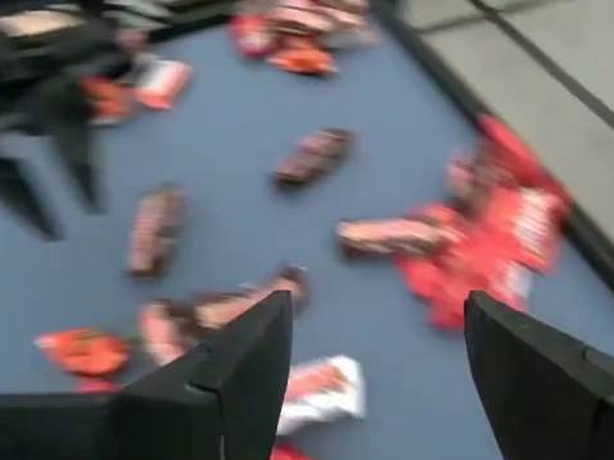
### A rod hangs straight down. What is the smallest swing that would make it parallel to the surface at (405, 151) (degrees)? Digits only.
90

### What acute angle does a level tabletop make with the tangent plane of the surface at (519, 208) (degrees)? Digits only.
21

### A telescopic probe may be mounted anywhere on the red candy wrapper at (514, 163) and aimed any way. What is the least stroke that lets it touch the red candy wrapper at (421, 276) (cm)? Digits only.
10.2

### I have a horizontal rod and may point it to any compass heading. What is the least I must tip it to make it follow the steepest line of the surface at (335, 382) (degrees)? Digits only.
19

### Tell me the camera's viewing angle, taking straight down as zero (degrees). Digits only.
36

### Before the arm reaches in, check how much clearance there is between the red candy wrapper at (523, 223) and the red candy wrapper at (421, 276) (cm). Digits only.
5.1

